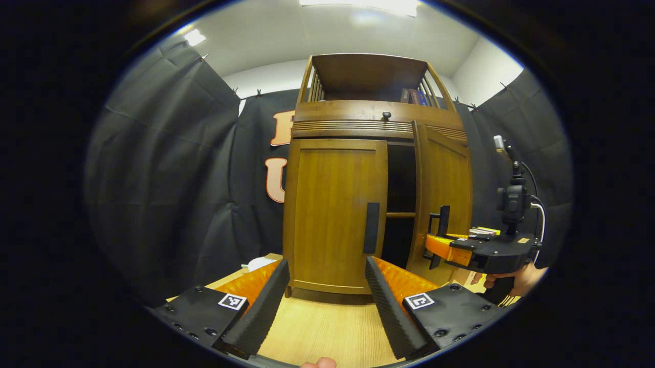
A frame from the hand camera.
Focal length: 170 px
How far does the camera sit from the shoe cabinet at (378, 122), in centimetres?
That's 42.8cm.
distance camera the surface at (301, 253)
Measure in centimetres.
Roughly 44.4cm.
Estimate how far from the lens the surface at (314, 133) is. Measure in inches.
Somewhere near 18.0in.
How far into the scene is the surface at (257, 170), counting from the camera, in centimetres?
104.8cm or so.
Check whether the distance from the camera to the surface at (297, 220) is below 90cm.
Yes
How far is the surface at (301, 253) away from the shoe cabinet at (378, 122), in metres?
It comes to 0.491m.
